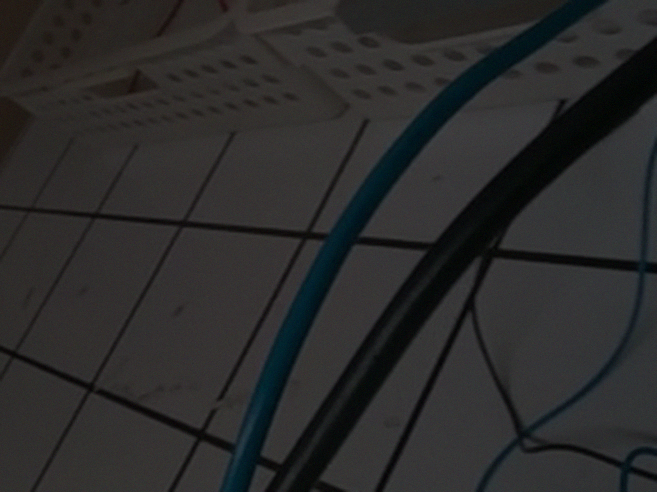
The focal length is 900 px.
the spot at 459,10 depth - 29.7 centimeters
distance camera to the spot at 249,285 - 41.2 centimeters
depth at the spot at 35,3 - 81.0 centimeters
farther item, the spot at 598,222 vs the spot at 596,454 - The spot at 598,222
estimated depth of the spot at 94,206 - 56.1 centimeters
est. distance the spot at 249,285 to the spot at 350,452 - 11.5 centimeters
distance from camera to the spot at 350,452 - 32.1 centimeters
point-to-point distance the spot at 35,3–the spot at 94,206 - 34.1 centimeters
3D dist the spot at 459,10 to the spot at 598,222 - 8.3 centimeters
